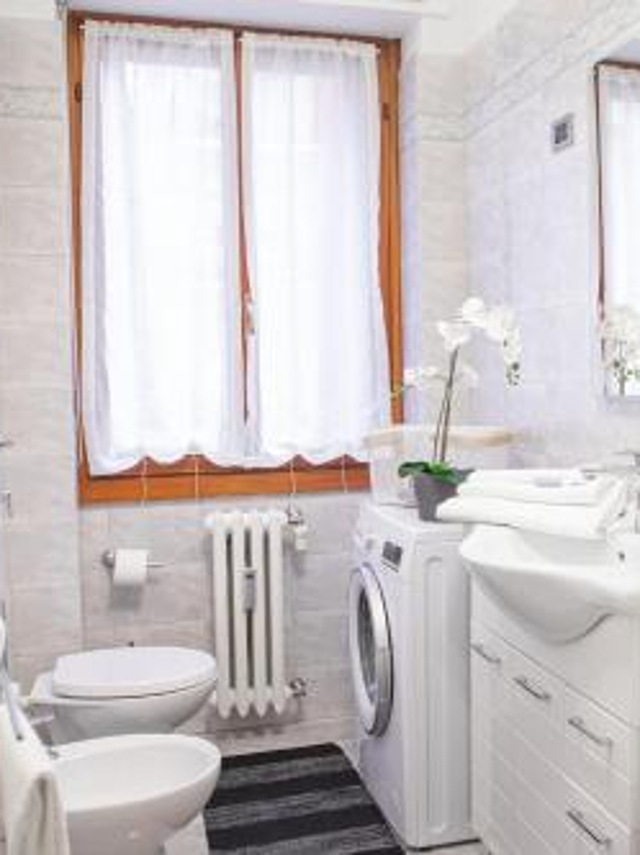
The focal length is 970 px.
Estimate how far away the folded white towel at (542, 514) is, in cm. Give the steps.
Opposite edges: (437, 518), (625, 502)
Real span ≈ 36.7 cm
Span in pixels = √((625 − 437)² + (518 − 502)²) = 189 px
Depth = focal length × real span ÷ span in pixels = 970 × 36.7 ÷ 189 = 188.4 cm
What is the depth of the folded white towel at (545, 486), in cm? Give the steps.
Opposite edges: (459, 487), (611, 486)
Real span ≈ 31.7 cm
Span in pixels = √((611 − 459)² + (487 − 486)²) = 152 px
Depth = focal length × real span ÷ span in pixels = 970 × 31.7 ÷ 152 = 202.3 cm
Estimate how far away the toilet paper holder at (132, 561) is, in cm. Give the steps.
Opposite edges: (102, 562), (161, 562)
Real span ≈ 18.4 cm
Span in pixels = 161 − 102 = 59 px
Depth = focal length × real span ÷ span in pixels = 970 × 18.4 ÷ 59 = 302.5 cm
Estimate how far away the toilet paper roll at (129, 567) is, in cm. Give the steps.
Opposite edges: (111, 567), (148, 567)
Real span ≈ 11.5 cm
Span in pixels = 148 − 111 = 37 px
Depth = focal length × real span ÷ span in pixels = 970 × 11.5 ÷ 37 = 301.5 cm
